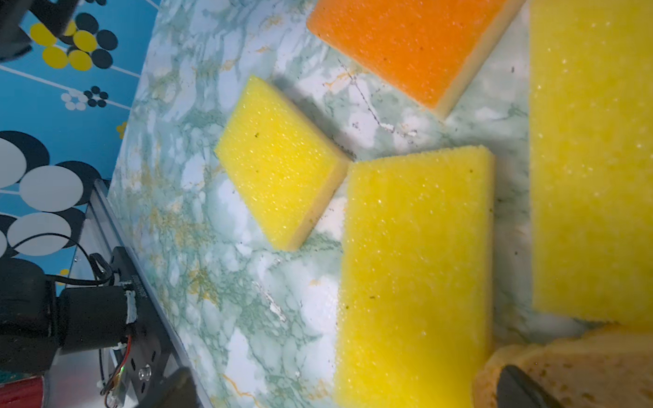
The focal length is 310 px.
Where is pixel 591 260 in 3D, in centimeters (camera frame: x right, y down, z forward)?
(8.6, 1.7, 9.9)

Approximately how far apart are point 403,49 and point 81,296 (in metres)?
0.38

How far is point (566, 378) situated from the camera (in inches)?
3.41

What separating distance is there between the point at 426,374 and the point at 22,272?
0.38 m

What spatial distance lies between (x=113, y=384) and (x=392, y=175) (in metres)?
0.39

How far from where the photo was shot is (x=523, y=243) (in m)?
0.13

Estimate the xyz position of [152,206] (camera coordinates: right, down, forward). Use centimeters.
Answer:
(-20.7, 0.2, 37.9)

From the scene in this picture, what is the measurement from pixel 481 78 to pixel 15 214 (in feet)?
2.22

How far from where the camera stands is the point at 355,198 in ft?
0.54

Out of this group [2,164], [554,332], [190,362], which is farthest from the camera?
[2,164]

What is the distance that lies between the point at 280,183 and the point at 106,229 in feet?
1.34

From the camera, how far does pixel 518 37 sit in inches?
5.57

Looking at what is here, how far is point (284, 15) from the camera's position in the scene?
262mm

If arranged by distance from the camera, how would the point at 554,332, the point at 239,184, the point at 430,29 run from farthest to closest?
1. the point at 239,184
2. the point at 430,29
3. the point at 554,332

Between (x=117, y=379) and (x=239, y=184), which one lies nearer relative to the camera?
(x=239, y=184)

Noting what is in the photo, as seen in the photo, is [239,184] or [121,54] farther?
[121,54]

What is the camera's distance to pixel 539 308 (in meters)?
0.11

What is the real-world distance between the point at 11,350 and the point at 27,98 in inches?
13.86

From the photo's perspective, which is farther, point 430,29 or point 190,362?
point 190,362

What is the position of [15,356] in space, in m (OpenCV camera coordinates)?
(-0.275, 0.125, 0.284)

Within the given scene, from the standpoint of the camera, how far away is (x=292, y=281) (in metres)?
0.21

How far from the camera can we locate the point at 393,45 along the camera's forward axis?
0.537 feet

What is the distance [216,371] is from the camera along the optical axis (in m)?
0.25
